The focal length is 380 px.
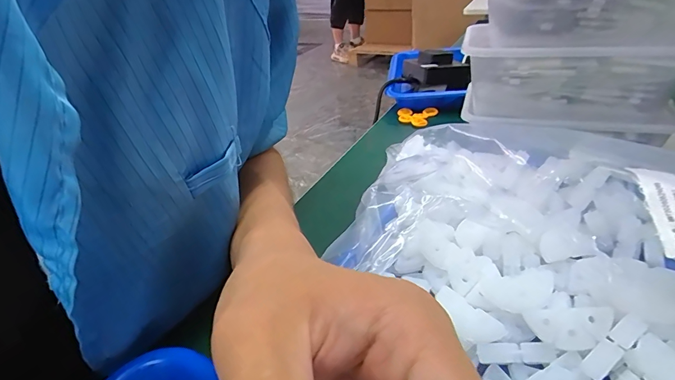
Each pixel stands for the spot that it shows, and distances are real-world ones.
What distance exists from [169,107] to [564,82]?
0.285m

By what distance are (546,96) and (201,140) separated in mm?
268

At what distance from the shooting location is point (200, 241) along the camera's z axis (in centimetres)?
21.6

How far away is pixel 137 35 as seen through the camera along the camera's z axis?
16.5 cm

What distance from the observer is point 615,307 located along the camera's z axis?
18.7 cm

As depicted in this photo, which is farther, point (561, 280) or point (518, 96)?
point (518, 96)

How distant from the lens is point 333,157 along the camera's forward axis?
6.281 ft

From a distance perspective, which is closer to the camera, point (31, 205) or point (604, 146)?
point (31, 205)

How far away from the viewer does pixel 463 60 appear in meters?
0.608

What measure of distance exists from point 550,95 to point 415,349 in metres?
0.282

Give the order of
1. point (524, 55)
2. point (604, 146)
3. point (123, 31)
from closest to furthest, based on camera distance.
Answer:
1. point (123, 31)
2. point (604, 146)
3. point (524, 55)

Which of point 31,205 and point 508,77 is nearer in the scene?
point 31,205

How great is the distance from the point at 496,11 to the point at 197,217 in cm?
26.7

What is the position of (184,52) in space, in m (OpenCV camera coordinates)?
(-0.070, -0.063, 0.177)

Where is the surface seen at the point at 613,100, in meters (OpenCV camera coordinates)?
(0.215, -0.069, 0.300)

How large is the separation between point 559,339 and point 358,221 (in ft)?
0.427

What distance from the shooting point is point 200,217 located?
0.210 metres

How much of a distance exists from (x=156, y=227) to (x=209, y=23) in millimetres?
102

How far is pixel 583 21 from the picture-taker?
27.0cm

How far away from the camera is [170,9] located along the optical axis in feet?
0.560

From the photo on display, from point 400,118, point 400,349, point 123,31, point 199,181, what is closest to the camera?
point 400,349

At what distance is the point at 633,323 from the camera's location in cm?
17.7

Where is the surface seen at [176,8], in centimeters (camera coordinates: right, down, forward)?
(-7.2, -8.1, 17.2)
